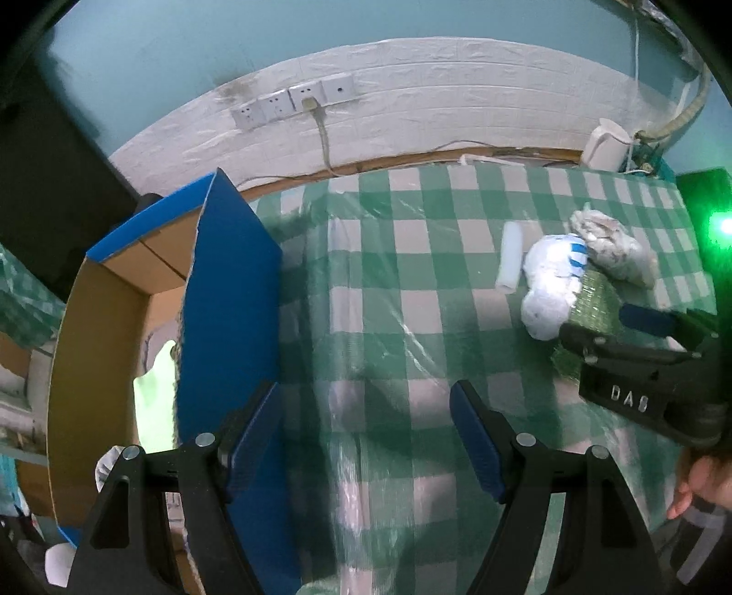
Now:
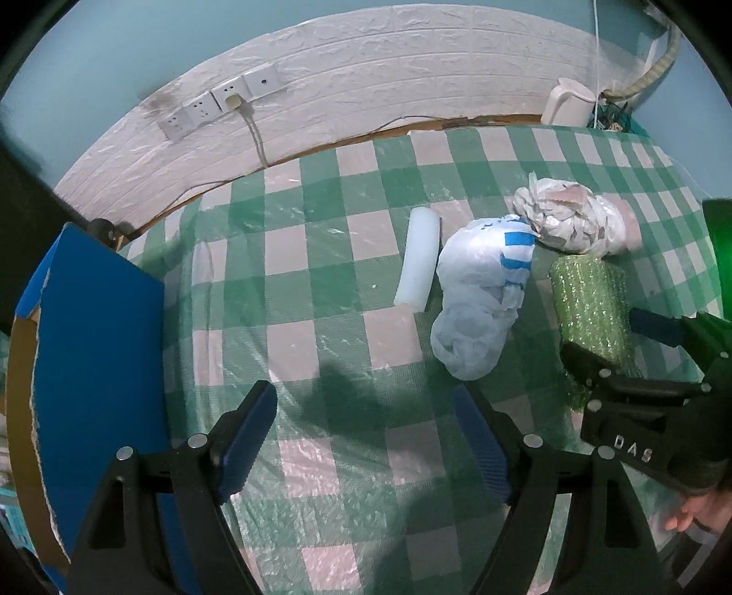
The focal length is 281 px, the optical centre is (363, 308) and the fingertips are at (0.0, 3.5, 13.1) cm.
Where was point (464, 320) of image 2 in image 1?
[544, 296]
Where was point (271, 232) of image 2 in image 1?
[398, 221]
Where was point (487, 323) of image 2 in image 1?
[559, 299]
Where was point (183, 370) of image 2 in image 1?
[313, 321]
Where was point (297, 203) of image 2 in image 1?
[418, 202]
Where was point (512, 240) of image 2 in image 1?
[575, 249]
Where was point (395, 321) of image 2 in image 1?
[494, 298]
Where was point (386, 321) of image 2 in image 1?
[488, 297]
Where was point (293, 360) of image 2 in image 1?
[421, 318]
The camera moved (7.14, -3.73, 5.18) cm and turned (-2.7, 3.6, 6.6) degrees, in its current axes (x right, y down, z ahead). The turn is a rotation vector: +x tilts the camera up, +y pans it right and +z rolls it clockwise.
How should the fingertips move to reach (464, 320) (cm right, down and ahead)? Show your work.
Same point in image 1: (544, 296)
Lens distortion: too large to triangulate
Depth ~ 12.9 cm
Right of the camera ~ 4.8 cm
Down from the camera ~ 0.6 cm
Offset = (right, down, depth) - fingertips = (4.8, 0.6, 12.9) - (0.0, 3.5, 13.1) = (4.8, -2.9, -0.2) cm
Between the fingers? no
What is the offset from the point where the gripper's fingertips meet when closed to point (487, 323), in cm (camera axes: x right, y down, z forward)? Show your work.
Same point in image 1: (559, 299)
Lens distortion: too large to triangulate
Depth ~ 12.5 cm
Right of the camera ~ 5.9 cm
Down from the camera ~ 0.7 cm
Offset = (right, down, depth) - fingertips = (5.9, 0.7, 12.5) - (0.0, 3.5, 13.1) = (5.9, -2.8, -0.6) cm
Between the fingers? no
